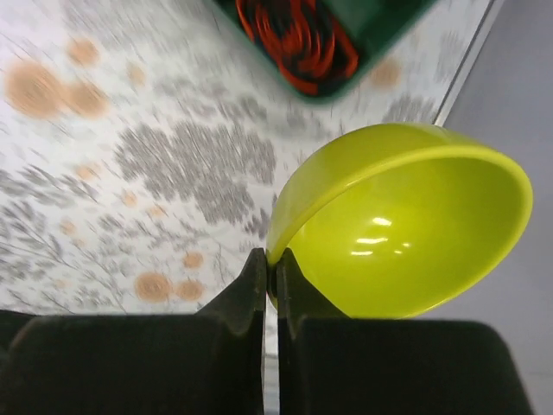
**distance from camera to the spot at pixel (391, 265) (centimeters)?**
The spot at pixel (391, 265) sits 18.9 cm from the camera.

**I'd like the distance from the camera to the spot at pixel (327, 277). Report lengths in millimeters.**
The distance between the lens and the spot at pixel (327, 277) is 185 mm.

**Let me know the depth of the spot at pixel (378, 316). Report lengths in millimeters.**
The spot at pixel (378, 316) appears at a camera distance of 180 mm.

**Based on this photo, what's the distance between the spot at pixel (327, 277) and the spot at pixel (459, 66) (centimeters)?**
The 3D distance between the spot at pixel (327, 277) and the spot at pixel (459, 66) comes to 29.2 cm.

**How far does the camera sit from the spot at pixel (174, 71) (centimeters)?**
The z-distance from the camera to the spot at pixel (174, 71) is 30.3 cm.

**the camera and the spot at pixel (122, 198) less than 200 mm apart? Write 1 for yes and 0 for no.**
0

